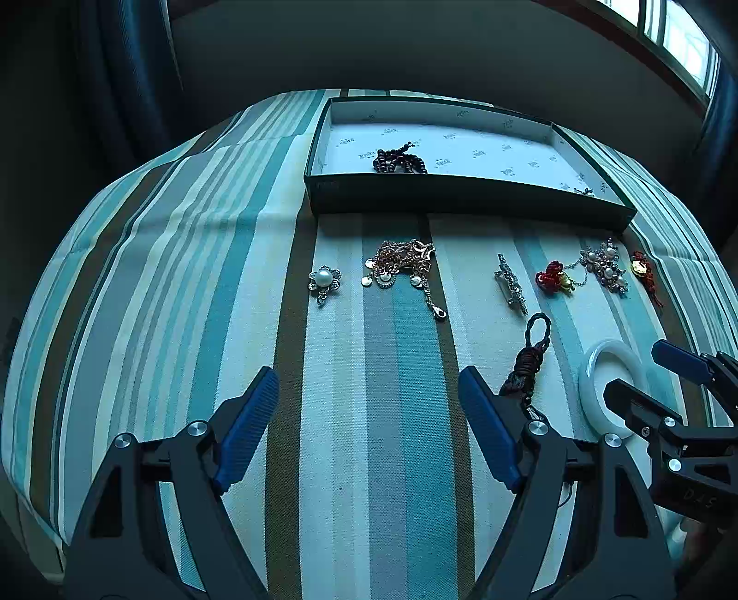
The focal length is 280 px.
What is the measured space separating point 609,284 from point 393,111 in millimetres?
321

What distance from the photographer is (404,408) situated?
0.134m

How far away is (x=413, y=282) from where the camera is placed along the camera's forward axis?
17.6 cm

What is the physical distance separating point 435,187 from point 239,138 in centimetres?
34.4

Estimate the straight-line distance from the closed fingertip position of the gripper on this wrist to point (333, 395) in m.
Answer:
0.024

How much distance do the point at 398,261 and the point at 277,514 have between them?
6.39 inches

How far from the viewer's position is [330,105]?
29.8 cm

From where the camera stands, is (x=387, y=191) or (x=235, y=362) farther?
(x=387, y=191)

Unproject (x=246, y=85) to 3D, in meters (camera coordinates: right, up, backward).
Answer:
(-0.367, 0.638, -0.605)

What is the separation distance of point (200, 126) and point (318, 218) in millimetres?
883

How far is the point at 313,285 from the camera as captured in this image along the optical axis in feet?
0.567

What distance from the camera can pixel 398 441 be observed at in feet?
0.409

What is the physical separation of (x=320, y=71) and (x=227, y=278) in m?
0.746

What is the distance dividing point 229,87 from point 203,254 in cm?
78.8

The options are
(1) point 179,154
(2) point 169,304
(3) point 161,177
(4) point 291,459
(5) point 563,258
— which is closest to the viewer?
(4) point 291,459

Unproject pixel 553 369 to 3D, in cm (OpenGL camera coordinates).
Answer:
(11.2, -4.2, -14.2)

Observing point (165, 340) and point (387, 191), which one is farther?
point (387, 191)

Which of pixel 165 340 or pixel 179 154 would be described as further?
pixel 179 154

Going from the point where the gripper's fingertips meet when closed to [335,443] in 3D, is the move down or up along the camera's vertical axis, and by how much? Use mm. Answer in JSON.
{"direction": "down", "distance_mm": 35}

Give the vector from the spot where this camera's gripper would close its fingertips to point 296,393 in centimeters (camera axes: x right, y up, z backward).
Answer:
(-3.7, -1.4, -0.8)

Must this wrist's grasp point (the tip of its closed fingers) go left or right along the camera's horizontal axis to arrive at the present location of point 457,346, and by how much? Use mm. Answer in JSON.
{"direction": "right", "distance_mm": 50}

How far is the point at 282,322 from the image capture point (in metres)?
0.161

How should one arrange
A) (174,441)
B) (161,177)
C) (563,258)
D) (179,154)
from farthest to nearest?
(179,154)
(161,177)
(563,258)
(174,441)

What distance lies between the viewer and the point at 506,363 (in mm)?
146

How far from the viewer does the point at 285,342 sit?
0.154 metres

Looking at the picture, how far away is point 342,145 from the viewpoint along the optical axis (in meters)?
0.280

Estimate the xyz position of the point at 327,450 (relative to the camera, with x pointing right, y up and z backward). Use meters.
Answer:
(-0.020, -0.072, -0.122)
